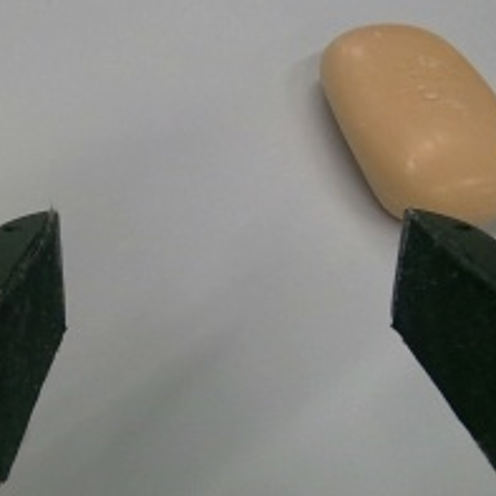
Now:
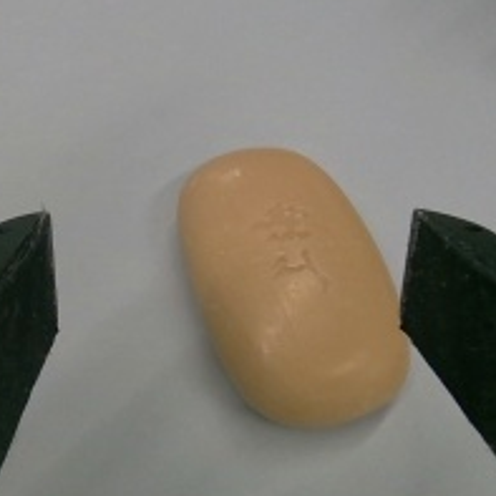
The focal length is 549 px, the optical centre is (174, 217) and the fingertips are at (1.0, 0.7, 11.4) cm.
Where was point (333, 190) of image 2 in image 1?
[457, 55]
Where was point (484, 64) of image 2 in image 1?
out of view
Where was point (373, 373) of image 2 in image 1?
out of view
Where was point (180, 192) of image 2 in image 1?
[320, 54]
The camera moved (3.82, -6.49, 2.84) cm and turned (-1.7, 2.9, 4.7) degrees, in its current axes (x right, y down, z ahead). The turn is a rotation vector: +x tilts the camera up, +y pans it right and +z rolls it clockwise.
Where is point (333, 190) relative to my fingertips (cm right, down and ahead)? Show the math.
Match in image 1: (457, 55)
Lens distortion: small
With the camera's turn undone = (457, 55) rotated by (1.7, -2.9, -4.7) degrees = (411, 20)
Parallax in y = 20 - 190 = -170 px
Pixels from centre = 20 - 217 = -197 px
Depth = (focal length × move down - pixels from centre × move ahead) / parallax = (549 × (-6.49) - (-197) × 2.84) / (-170) = (-3563.01 - (-559.48)) / (-170) = -3003.53 / (-170) = 17.7 cm
Right of the camera = (x - centre x) × depth / focal length = (333 - 174) × 17.7 / 549 = 5.1 cm
Down from the camera = (y - centre y) × depth / focal length = (190 - 217) × 17.7 / 549 = -0.9 cm
Offset = (right, down, depth) - fingertips = (5.1, -0.9, 17.7) - (1.0, 0.7, 11.4) = (4.1, -1.6, 6.3) cm
Between the fingers? no
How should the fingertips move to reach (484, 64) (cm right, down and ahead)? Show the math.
Match in image 1: out of view, so can't triangulate
Estimated depth ≈ 24.1 cm
Right of the camera ≈ 13.8 cm
Down from the camera ≈ -6.8 cm
Offset = (right, down, depth) - fingertips = (13.8, -6.8, 24.1) - (1.0, 0.7, 11.4) = (12.8, -7.5, 12.7) cm
Between the fingers? no
